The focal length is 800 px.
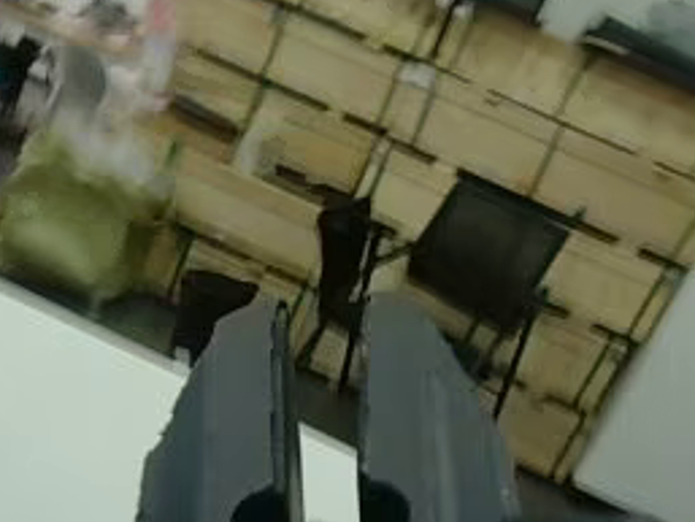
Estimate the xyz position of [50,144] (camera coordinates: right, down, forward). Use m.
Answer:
(-0.872, -0.337, 2.387)

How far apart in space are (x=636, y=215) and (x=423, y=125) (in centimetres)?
70.6

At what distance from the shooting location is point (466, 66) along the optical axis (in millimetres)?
2656

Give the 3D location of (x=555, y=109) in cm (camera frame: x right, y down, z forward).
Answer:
(66.2, -47.6, 263.6)

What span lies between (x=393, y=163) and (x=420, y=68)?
0.970ft

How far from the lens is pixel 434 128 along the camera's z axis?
255.9cm

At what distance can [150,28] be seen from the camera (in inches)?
107.04

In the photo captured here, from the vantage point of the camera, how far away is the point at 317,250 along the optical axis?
8.300ft

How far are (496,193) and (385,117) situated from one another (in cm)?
47.4

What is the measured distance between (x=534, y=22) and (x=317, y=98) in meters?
0.71

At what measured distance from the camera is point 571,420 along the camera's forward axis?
2600 millimetres

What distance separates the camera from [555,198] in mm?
2506

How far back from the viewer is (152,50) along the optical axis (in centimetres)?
271.5

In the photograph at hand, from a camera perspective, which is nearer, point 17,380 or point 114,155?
point 17,380

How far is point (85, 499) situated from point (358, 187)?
7.280 feet

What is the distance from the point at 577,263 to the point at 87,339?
2130 millimetres

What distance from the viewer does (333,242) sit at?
2264mm

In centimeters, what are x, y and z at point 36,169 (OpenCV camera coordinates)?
(-90.0, -26.3, 235.0)

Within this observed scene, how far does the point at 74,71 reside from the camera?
252.5cm
